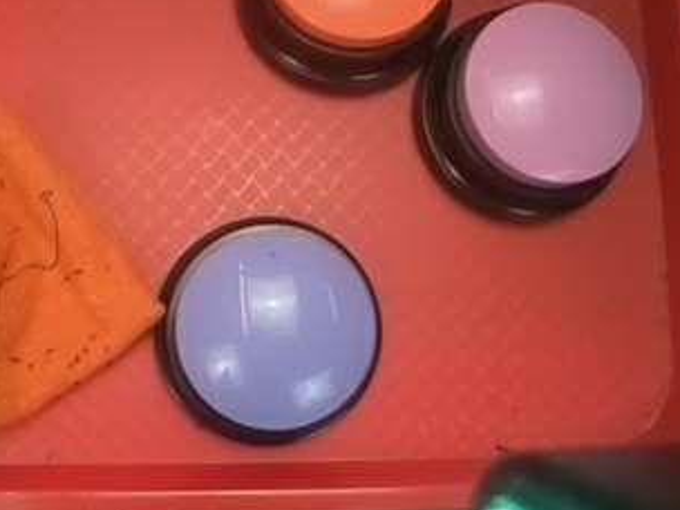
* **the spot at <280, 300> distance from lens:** 272 mm
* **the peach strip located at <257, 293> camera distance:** no peach strip visible
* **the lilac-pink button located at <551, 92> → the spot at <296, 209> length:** 111 mm
